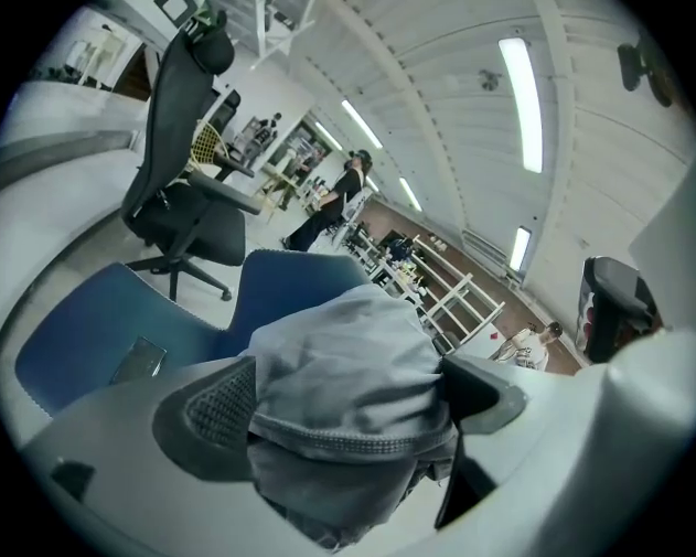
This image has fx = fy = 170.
Operator: Could you figure out which of the spot at pixel (449, 231) and the spot at pixel (482, 232) is farther away? Use a full sentence.
Robot: Of the spot at pixel (449, 231) and the spot at pixel (482, 232), the one sitting further away is the spot at pixel (449, 231).
Operator: Could you figure out which of the spot at pixel (234, 164) and the spot at pixel (423, 153) is farther away? Use a full sentence.
Robot: Of the spot at pixel (234, 164) and the spot at pixel (423, 153), the one sitting further away is the spot at pixel (423, 153).
Operator: Could you figure out which of the spot at pixel (452, 186) and the spot at pixel (482, 253) is farther away? Use a full sentence.
Robot: Of the spot at pixel (452, 186) and the spot at pixel (482, 253), the one sitting further away is the spot at pixel (482, 253).
Operator: The spot at pixel (234, 164) is how far from the spot at pixel (483, 227), in metres? Round it. Use a full sentence.
Robot: Measured point to point, the spot at pixel (483, 227) and the spot at pixel (234, 164) are 4.3 metres apart.
Operator: Can you tell how far the spot at pixel (483, 227) is from the camera, in metres? Round it. Tell me briefly.
Robot: The spot at pixel (483, 227) sits 3.0 metres from the camera.
Operator: Not the pixel distance, the real one: how far is the spot at pixel (482, 232) from the spot at pixel (452, 186), in metres? Round it. Use a full sentence.
Robot: The straight-line distance between the spot at pixel (482, 232) and the spot at pixel (452, 186) is 1.3 metres.
